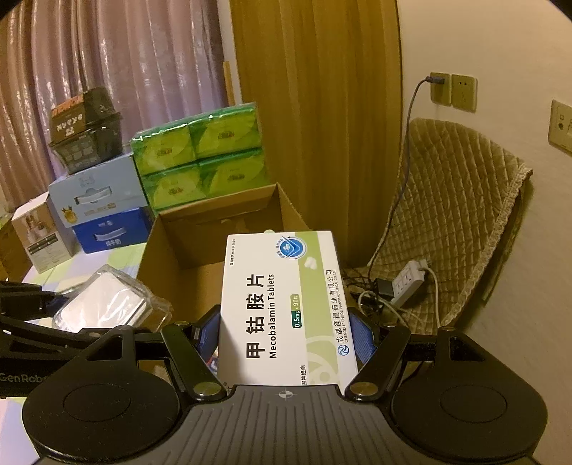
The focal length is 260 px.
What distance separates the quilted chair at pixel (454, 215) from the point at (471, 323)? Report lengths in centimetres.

33.5 cm.

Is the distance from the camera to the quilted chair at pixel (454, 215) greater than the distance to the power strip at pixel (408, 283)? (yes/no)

No.

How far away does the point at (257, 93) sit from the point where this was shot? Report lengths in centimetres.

63.0 cm.

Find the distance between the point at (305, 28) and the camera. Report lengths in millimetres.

542 mm.

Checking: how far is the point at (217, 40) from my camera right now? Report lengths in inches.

42.6 in.

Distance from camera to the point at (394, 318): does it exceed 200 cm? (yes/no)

No.

